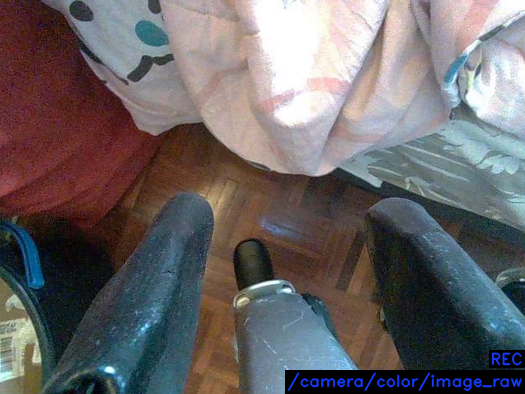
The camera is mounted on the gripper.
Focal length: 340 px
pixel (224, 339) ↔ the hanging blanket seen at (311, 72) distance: 58 centimetres
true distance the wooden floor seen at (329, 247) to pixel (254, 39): 51 centimetres
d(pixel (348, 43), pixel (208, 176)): 47 centimetres
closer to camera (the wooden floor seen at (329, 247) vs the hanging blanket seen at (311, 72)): The hanging blanket
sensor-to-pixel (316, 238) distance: 66 centimetres
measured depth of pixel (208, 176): 66 centimetres
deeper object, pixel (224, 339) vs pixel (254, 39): Pixel (224, 339)
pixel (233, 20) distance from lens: 22 centimetres
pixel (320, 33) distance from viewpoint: 21 centimetres
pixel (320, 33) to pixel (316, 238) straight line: 49 centimetres
